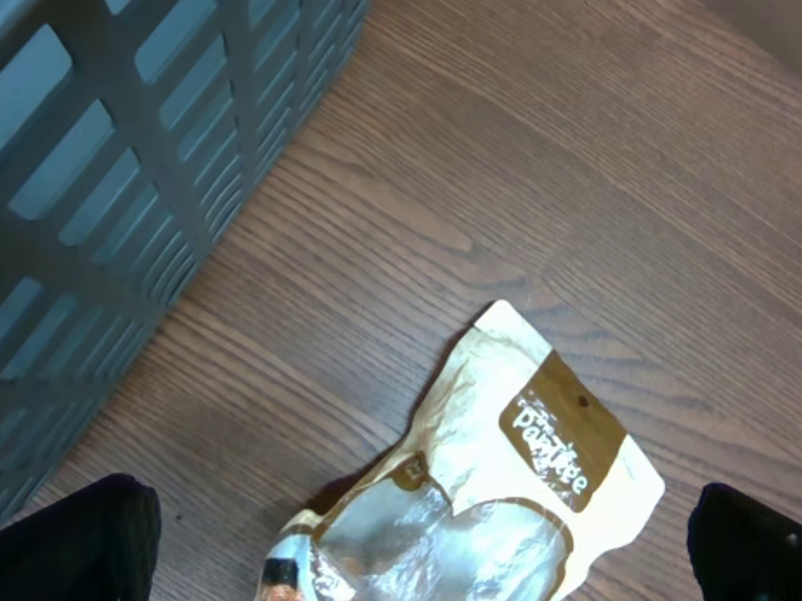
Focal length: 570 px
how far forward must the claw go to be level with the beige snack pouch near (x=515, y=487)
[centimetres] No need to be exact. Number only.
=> 15
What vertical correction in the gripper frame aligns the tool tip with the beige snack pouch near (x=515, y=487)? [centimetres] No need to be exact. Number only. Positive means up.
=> -14
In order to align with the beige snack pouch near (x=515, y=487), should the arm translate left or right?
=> right
